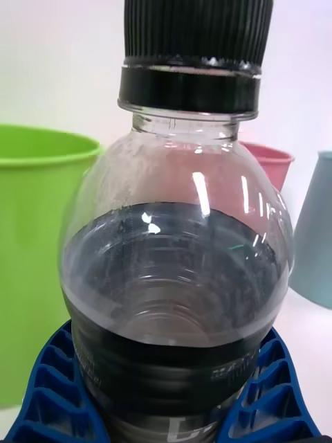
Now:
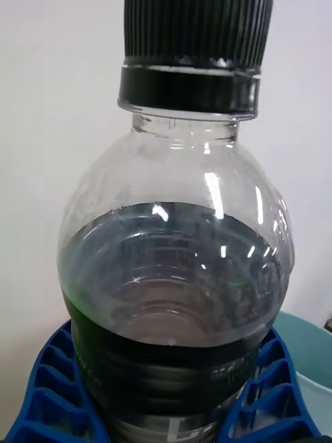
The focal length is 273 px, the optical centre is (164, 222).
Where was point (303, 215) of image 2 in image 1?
out of view
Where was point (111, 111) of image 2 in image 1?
out of view
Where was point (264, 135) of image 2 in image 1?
out of view
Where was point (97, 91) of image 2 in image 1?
out of view
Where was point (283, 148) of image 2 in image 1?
out of view
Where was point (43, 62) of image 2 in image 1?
out of view
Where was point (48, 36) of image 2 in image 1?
out of view
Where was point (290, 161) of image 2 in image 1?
out of view
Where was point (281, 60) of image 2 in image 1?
out of view
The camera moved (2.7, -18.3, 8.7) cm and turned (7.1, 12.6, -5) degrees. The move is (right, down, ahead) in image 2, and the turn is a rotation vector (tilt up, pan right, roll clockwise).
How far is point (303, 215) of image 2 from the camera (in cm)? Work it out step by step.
In image 1: out of view, so can't triangulate
Depth by eye: about 58.2 cm
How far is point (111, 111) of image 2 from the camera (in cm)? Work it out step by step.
In image 1: out of view, so can't triangulate
Depth by eye: about 24.9 cm
